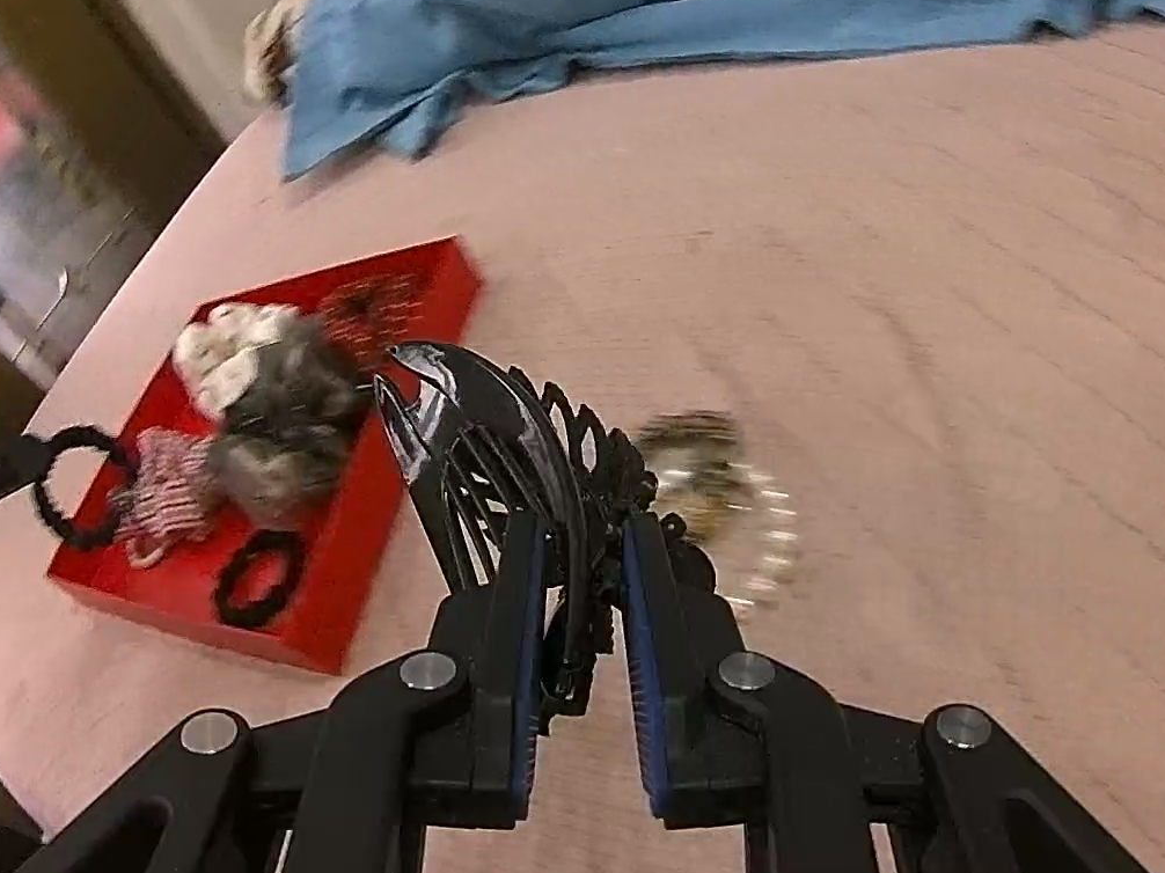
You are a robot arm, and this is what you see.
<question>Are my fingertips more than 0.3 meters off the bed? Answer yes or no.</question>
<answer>no</answer>
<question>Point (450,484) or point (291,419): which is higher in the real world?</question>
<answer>point (450,484)</answer>
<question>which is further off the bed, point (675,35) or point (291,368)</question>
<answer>point (291,368)</answer>
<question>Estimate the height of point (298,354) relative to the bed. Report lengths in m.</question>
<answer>0.059</answer>
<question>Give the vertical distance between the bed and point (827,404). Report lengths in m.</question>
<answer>0.000</answer>
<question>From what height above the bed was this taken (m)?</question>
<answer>0.218</answer>
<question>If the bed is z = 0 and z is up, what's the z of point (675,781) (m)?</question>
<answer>0.142</answer>
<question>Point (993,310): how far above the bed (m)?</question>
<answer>0.000</answer>
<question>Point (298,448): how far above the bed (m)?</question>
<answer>0.037</answer>
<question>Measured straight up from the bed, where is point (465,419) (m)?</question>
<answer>0.119</answer>
